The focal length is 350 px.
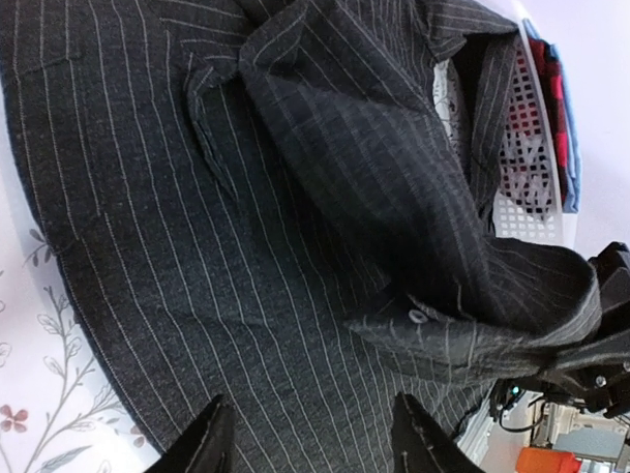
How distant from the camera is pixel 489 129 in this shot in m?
0.332

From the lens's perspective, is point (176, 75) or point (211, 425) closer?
point (211, 425)

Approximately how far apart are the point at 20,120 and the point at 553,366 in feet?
0.816

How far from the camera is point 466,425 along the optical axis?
1.089 feet

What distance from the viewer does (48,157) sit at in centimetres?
10.5

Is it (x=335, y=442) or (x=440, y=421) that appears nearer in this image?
(x=335, y=442)

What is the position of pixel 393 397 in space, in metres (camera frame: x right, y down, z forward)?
(0.065, 0.133, 0.265)

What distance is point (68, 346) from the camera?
0.116 meters

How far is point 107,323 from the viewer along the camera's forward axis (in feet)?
0.377

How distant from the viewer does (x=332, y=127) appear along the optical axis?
6.40 inches

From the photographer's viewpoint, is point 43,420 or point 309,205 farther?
point 309,205

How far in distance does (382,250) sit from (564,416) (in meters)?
1.449

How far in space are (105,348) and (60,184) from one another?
6.5 cm

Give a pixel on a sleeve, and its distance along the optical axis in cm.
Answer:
(399, 226), 16.6 cm

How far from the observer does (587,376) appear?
0.150 m

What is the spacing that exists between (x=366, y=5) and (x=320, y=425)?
11.92 inches

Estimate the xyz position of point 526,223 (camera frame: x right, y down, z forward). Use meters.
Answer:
(0.267, -0.016, 0.392)

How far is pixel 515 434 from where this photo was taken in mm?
619
